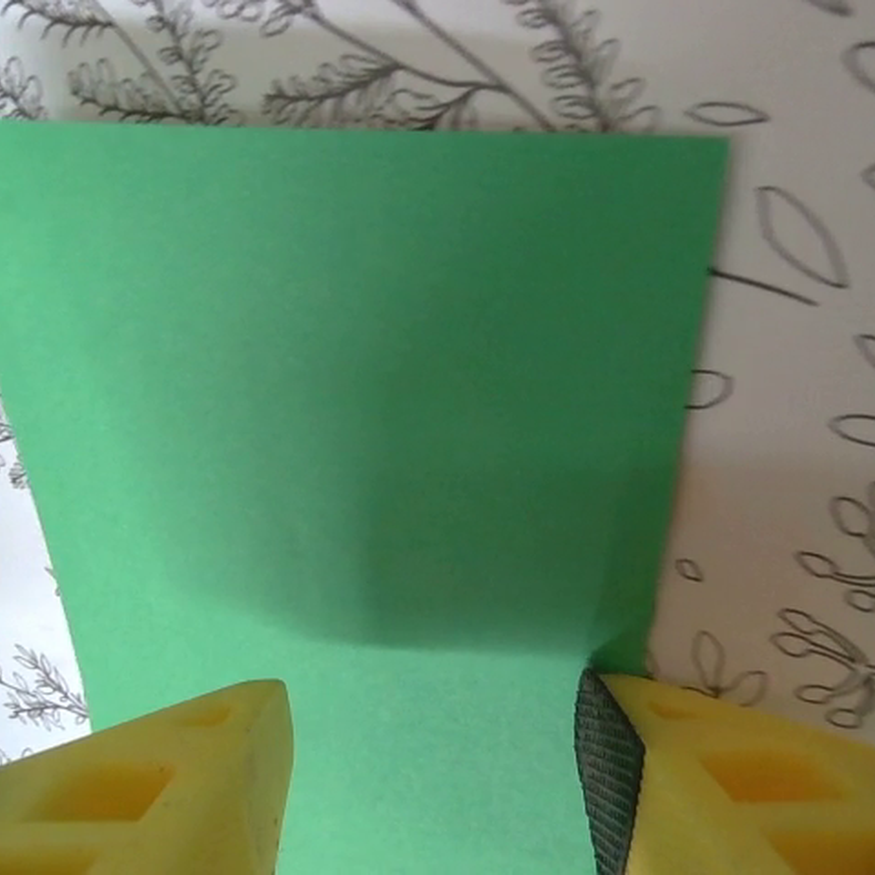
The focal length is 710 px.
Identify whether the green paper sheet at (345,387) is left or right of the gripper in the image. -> Left, I think.
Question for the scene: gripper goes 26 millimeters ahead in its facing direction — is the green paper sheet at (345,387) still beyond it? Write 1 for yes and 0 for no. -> 0
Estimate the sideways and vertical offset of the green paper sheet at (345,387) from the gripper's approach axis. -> It's 12 millimeters to the left and 39 millimeters up.
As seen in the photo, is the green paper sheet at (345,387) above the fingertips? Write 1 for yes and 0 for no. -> 1.
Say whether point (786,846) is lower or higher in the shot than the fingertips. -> In the shot, point (786,846) appears lower than the fingertips.
